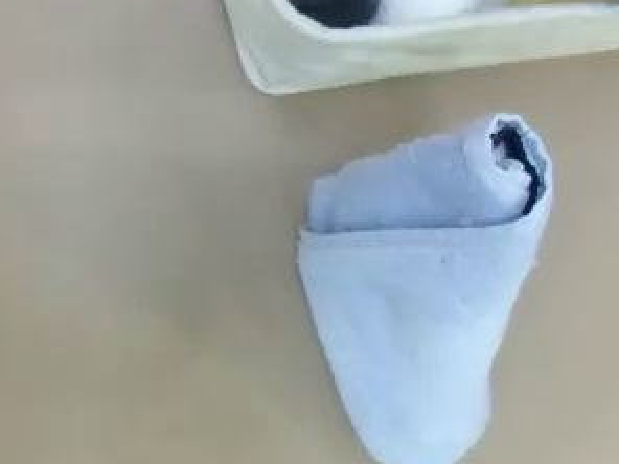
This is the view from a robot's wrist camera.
Looking at the cone located at <427, 293> and the surface at <162, 423>, the camera sits closer to the cone located at <427, 293>.
Straight-line distance, the cone located at <427, 293> to the surface at <438, 360>: 4.8 cm.
The estimated depth of the surface at <67, 176> from the camera is 41.6 cm.
In terms of distance to the camera, between the surface at <571, 410> and the surface at <80, 295> the larger belongs to the surface at <571, 410>.
Seen from the camera, the surface at <49, 126> lies at a depth of 41.2 cm.
The camera depth at the surface at <235, 157> is 43.3 cm.
The distance from the camera to the surface at <438, 360> is 36.1 cm.
